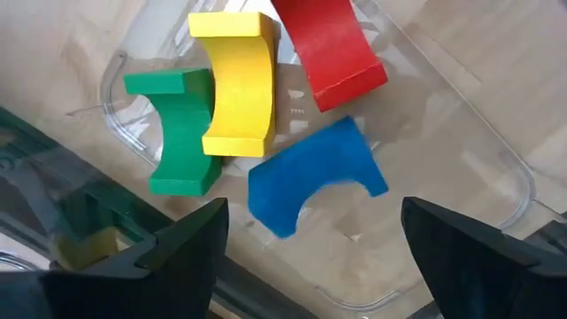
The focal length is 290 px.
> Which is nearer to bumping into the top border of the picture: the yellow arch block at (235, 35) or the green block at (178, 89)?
The yellow arch block.
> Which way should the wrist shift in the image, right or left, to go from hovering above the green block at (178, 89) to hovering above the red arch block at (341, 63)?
Right.
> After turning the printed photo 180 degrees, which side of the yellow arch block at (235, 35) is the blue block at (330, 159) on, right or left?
Left.
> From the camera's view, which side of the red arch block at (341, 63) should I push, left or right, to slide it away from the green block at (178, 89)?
Left.
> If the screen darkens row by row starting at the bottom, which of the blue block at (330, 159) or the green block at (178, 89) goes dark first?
The blue block.
